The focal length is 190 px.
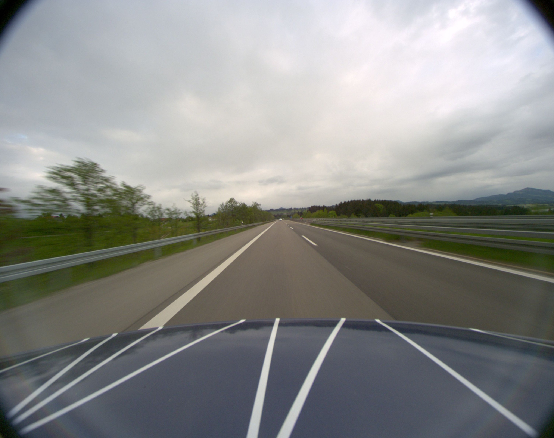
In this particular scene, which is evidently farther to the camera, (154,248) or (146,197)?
(146,197)

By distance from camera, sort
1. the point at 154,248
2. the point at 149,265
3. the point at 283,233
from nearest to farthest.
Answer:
the point at 149,265, the point at 154,248, the point at 283,233

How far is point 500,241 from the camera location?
608cm

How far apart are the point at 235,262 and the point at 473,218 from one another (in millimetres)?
30056

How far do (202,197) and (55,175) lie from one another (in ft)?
63.8

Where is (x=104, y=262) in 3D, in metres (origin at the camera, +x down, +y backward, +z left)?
(1.28, -6.09, 5.43)

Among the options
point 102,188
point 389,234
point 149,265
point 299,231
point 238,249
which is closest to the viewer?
point 149,265

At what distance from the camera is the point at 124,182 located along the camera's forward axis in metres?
20.8

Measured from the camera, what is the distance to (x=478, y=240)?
25.9 ft

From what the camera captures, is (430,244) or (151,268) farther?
(430,244)

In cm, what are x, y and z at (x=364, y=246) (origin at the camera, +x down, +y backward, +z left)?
(141, -1081, -478)

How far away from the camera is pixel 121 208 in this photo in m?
16.0

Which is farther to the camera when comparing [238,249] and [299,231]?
[299,231]

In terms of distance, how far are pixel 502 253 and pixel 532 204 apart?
3020 cm

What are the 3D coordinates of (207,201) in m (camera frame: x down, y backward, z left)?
(-3.14, -31.43, 11.40)

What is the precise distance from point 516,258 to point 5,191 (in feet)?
70.2

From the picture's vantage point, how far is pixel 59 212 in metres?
12.4

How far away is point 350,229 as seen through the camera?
1841 cm

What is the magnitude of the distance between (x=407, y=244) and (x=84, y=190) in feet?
72.5

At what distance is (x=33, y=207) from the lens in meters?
11.7

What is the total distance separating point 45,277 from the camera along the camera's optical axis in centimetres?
455

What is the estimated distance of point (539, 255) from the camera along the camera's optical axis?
5.05 m

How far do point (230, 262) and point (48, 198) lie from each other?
565 inches
